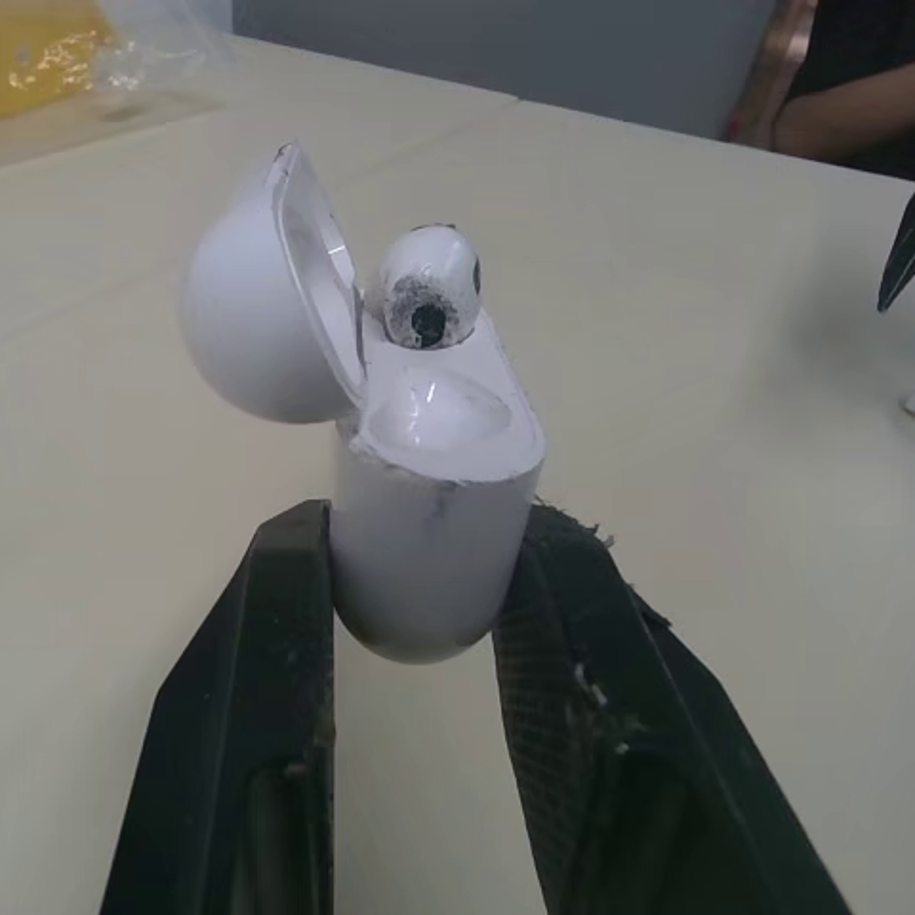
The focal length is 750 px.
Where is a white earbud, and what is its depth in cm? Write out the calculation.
Position in the image: (422, 294)
Endpoints: (423, 227), (423, 347)
Apparent size = 347 − 227 = 120 px
Physical size ≈ 1.3 cm
Depth = focal length × physical size / apparent size = 750 × 1.3 / 120 = 8.1 cm
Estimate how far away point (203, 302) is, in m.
0.067
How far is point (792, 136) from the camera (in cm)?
90.7
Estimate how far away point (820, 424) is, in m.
0.271
